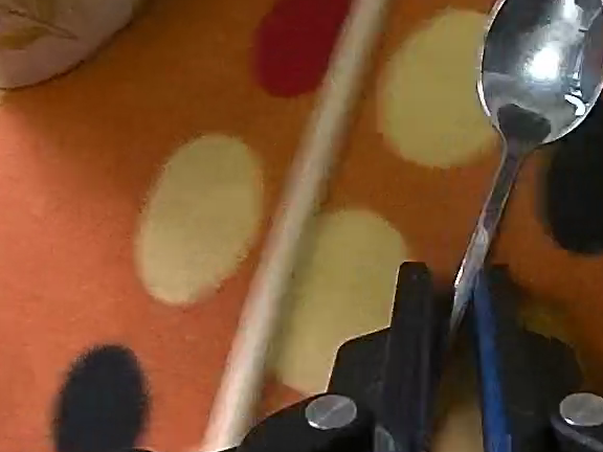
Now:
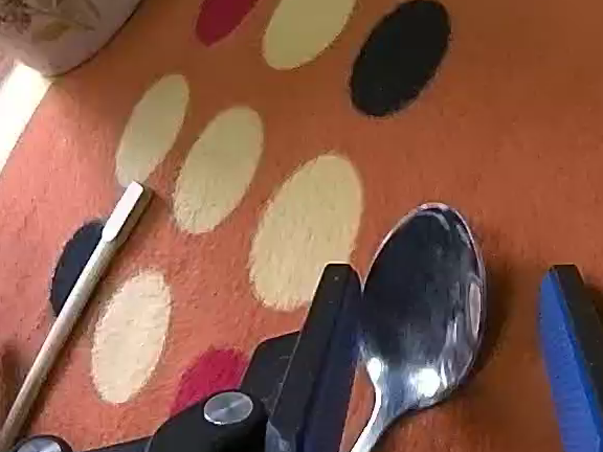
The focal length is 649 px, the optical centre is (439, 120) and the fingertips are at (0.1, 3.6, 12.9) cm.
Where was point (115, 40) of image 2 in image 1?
[105, 55]
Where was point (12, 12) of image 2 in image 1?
out of view
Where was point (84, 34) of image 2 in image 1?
[62, 43]
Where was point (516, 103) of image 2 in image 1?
out of view
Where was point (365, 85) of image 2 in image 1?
[560, 209]
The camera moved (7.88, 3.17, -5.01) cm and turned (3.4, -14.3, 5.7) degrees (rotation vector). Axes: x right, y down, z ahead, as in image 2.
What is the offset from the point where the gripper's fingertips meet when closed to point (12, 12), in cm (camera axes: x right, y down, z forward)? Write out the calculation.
In image 1: out of view, so can't triangulate
Estimated depth ≈ 20.4 cm
Right of the camera ≈ -16.2 cm
Down from the camera ≈ -4.1 cm
From the fingertips = (right, down, depth) − fingertips = (-16.2, -4.1, 20.4) − (0.1, 3.6, 12.9) = (-16.3, -7.7, 7.5) cm
Between the fingers? no
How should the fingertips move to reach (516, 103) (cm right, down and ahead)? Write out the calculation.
In image 1: out of view, so can't triangulate
Estimated depth ≈ 15.1 cm
Right of the camera = (x − centre x) × depth / focal length = (516 − 439) × 15.1 / 649 = 1.8 cm
Down from the camera = (y − centre y) × depth / focal length = (103 − 120) × 15.1 / 649 = -0.4 cm
From the fingertips = (right, down, depth) − fingertips = (1.8, -0.4, 15.1) − (0.1, 3.6, 12.9) = (1.7, -4.0, 2.2) cm
Between the fingers? no
